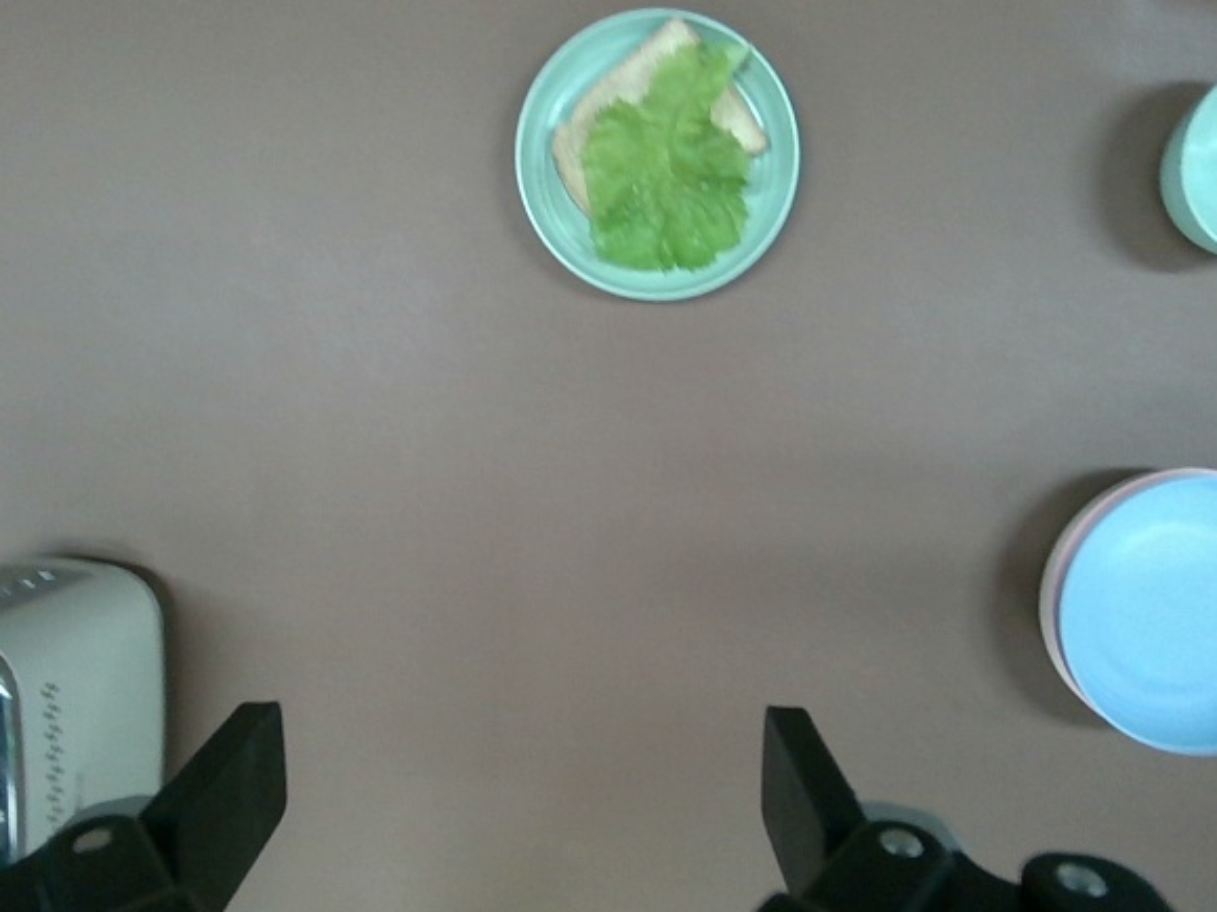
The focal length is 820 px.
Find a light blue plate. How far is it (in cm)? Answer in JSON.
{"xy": [602, 45], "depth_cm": 57.3}
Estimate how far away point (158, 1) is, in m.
0.594
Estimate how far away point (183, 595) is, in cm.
63.5
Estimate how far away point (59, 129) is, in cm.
60.4
